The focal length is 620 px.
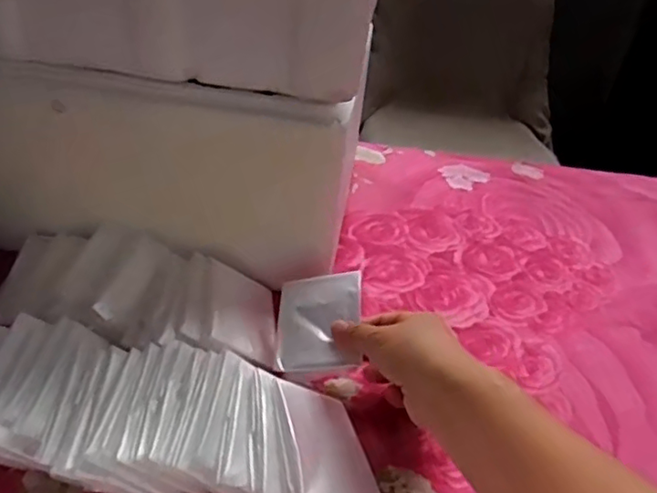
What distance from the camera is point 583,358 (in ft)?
1.648

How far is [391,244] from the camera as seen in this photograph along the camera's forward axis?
59.6cm

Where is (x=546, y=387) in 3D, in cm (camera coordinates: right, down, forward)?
(16.8, 10.9, 47.5)

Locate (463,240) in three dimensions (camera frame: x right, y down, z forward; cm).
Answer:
(13.4, -0.6, 61.5)

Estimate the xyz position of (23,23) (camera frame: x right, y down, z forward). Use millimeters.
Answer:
(-210, -153, 423)

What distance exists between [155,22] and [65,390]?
0.246 metres

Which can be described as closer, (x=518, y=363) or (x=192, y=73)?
(x=192, y=73)

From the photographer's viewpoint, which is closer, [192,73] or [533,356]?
[192,73]

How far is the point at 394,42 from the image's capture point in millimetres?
1370

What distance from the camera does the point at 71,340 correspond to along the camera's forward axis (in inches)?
16.10

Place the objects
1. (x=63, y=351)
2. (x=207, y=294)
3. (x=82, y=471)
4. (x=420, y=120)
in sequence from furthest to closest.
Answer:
(x=420, y=120) → (x=207, y=294) → (x=63, y=351) → (x=82, y=471)

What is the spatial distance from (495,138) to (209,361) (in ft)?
3.493

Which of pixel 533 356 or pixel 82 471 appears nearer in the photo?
pixel 82 471

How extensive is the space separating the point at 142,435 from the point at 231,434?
2.01 inches

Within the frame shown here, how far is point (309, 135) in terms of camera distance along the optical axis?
1.471ft

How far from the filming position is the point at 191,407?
37.6 cm

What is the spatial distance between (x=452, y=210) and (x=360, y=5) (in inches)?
11.94

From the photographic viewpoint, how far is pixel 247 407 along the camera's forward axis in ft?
1.254

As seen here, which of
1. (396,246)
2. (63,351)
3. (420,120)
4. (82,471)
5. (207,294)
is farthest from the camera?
(420,120)

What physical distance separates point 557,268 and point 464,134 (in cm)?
81.7

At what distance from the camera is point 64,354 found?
399mm

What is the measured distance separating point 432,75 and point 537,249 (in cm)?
84.3

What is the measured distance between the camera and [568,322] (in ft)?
1.756
